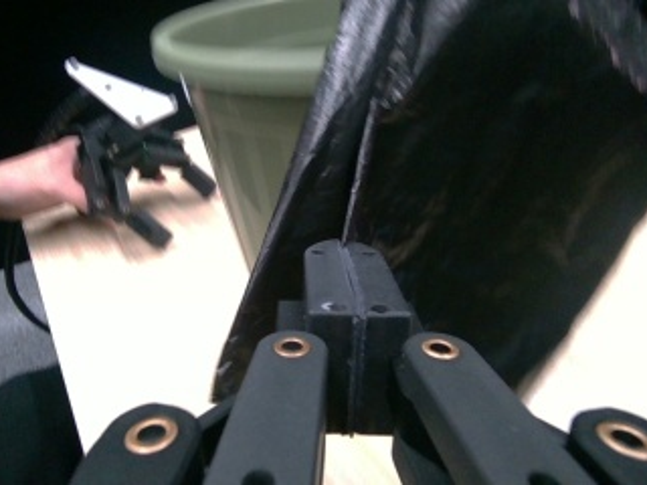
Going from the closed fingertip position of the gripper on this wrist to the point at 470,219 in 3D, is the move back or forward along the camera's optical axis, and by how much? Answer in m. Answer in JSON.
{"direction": "forward", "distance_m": 0.028}

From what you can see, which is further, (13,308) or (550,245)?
(13,308)

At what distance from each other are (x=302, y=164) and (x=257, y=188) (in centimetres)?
7.5

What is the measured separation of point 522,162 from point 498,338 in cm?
5.7

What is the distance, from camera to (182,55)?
0.17 meters

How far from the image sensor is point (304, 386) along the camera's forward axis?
0.196 feet

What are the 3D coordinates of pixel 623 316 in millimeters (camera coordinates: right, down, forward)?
(203, 50, 310)

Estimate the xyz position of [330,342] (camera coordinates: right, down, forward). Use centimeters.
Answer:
(0.1, 1.8, 7.8)

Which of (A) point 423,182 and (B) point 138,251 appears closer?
(A) point 423,182

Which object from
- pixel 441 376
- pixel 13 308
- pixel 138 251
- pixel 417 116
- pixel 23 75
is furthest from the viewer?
pixel 13 308

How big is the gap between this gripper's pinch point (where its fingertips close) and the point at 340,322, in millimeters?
36

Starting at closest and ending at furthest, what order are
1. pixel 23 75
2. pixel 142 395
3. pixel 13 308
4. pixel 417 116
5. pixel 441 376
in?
pixel 441 376, pixel 417 116, pixel 142 395, pixel 23 75, pixel 13 308

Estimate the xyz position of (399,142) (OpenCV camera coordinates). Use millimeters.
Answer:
(22, -29, 130)

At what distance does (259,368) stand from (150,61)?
4.127 ft

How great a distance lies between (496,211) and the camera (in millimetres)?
140

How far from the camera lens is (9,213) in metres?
0.39

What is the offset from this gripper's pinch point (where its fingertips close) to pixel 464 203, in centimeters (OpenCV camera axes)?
(4.2, -1.9, 2.6)

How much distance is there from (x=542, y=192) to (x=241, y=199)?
0.452 feet

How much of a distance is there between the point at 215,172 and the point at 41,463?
29.2 cm

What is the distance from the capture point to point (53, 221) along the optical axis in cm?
45.7

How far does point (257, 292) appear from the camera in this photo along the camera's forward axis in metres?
0.15

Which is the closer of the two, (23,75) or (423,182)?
(423,182)

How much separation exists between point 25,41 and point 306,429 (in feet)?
4.04

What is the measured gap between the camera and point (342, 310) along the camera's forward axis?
0.08 m

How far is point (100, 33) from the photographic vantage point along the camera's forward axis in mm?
1033

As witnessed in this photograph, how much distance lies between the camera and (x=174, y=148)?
0.45 metres

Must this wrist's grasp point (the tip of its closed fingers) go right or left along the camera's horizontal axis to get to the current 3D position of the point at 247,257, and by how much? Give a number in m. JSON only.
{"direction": "left", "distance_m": 0.047}
